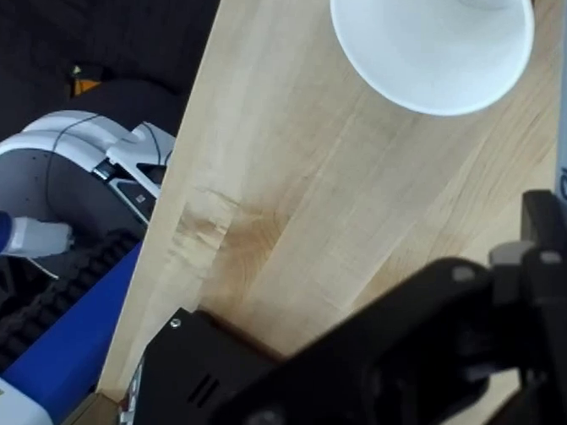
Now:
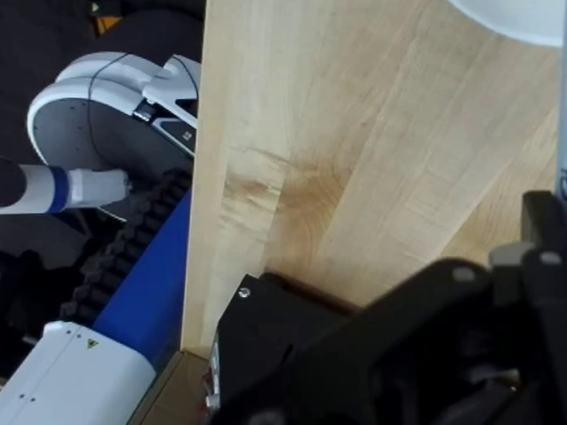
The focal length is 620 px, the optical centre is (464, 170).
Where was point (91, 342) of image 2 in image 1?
out of view
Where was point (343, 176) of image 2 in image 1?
[282, 221]
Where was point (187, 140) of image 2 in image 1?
[139, 202]
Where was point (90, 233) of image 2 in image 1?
[13, 291]
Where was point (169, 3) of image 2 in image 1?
[149, 75]
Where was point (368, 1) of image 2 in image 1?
[321, 81]
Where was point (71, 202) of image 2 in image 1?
[9, 248]
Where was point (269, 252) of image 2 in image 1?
[205, 289]
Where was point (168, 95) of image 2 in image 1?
[131, 157]
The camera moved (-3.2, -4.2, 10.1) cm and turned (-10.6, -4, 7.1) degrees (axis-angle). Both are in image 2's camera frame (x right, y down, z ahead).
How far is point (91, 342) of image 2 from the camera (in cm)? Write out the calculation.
Same point in image 1: out of view, so can't triangulate
Depth ~ 122.7 cm
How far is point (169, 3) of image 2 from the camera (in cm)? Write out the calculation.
Same point in image 1: (149, 75)
Lens distortion: small
Corrected for the turn = (149, 75) rotated by (10.6, 4, -7.1) degrees = (174, -3)
Disparity in y = -3 - 3 = -6 px, too small to triangulate
Depth ~ 167.0 cm
